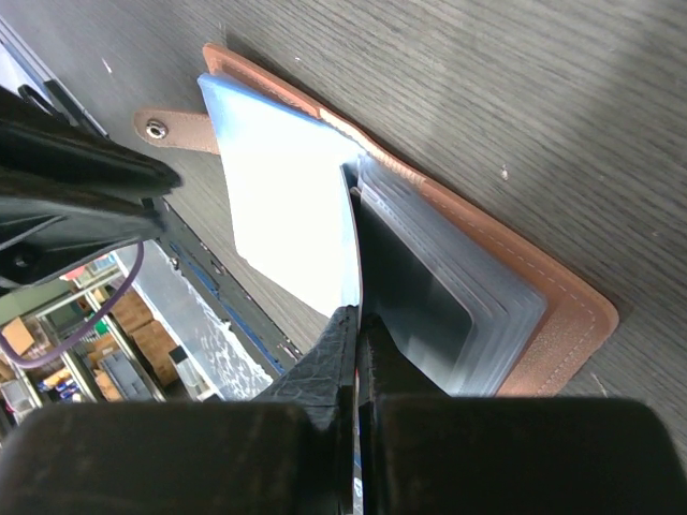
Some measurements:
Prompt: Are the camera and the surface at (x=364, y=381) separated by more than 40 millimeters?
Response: yes

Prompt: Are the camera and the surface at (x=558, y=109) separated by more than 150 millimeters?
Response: no

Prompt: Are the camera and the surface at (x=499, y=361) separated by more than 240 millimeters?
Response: no

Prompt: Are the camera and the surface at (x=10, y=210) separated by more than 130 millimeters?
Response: yes

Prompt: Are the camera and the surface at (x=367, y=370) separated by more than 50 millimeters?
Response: yes

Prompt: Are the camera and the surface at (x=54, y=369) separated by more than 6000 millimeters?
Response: no

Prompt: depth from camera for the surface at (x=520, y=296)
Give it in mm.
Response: 106 millimeters

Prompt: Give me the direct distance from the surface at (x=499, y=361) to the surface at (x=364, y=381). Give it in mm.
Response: 41 millimeters

